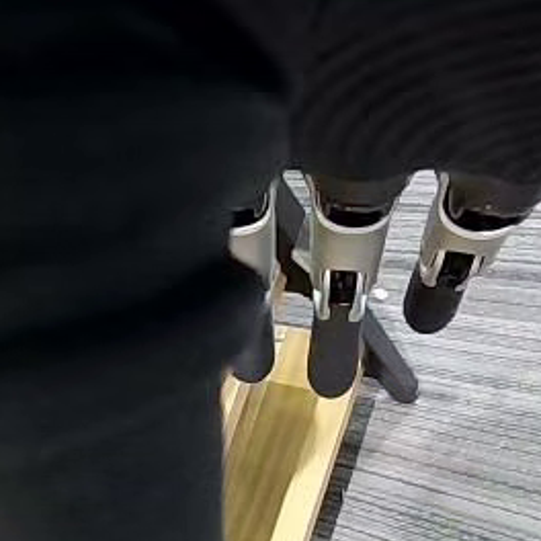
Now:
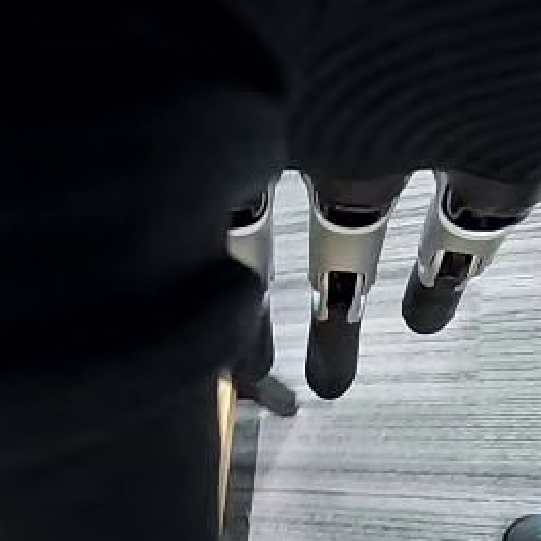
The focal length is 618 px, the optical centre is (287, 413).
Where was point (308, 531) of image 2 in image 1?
[401, 523]
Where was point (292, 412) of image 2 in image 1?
[407, 401]
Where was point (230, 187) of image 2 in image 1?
on the gripper
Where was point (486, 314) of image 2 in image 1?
out of view
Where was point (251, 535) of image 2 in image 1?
[340, 513]
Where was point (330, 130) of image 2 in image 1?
on the gripper
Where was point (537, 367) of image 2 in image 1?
out of view
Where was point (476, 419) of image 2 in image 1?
out of view
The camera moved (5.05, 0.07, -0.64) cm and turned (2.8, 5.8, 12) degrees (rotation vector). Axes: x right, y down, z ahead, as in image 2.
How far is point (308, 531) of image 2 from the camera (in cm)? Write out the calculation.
In image 1: (401, 523)
Lens distortion: small
Without the rotation = (401, 523) rotated by (-2.8, -5.8, -12) degrees = (362, 533)
Shift in x = 362 − 308 = 54 px
Pixels from centre = 362 − 287 = 75 px
Depth = (focal length × move right − pixels from centre × move ahead) ÷ shift = (618 × 5.05 − 75 × (-0.64)) ÷ 54 = (3120.9 − (-48)) ÷ 54 = 3168.9 ÷ 54 = 58.7 cm
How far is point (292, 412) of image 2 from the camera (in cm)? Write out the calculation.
In image 1: (407, 401)
Lens distortion: small
Without the rotation = (407, 401) rotated by (-2.8, -5.8, -12) degrees = (342, 413)
Shift in x = 342 − 292 = 50 px
Pixels from centre = 342 − 287 = 55 px
Depth = (focal length × move right − pixels from centre × move ahead) ÷ shift = (618 × 5.05 − 55 × (-0.64)) ÷ 50 = (3120.9 − (-35.2)) ÷ 50 = 3156.1 ÷ 50 = 63.1 cm
